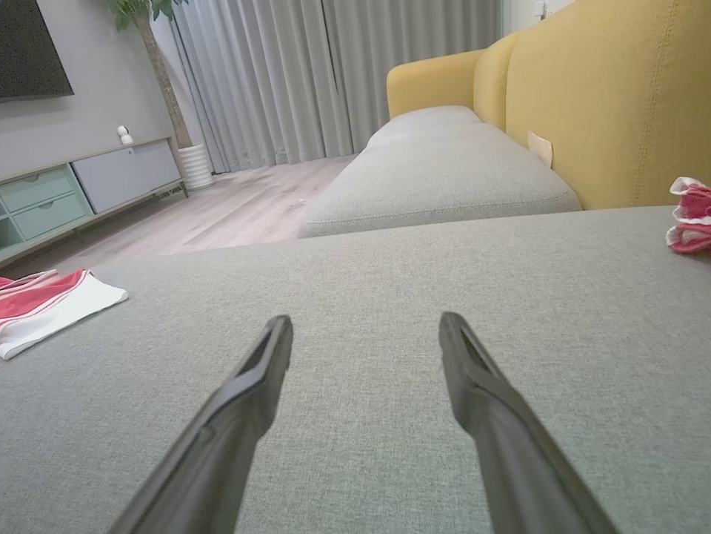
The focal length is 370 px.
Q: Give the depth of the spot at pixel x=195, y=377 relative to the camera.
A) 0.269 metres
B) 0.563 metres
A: A) 0.269 metres
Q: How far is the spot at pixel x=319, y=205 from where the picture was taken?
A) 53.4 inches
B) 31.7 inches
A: B) 31.7 inches
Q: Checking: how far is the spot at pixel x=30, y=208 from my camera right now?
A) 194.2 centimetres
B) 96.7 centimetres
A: A) 194.2 centimetres
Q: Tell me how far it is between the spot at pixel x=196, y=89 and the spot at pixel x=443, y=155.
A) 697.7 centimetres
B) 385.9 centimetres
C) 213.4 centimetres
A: B) 385.9 centimetres
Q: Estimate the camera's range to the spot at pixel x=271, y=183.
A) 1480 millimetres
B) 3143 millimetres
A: B) 3143 millimetres
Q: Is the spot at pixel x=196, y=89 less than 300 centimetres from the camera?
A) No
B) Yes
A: A) No
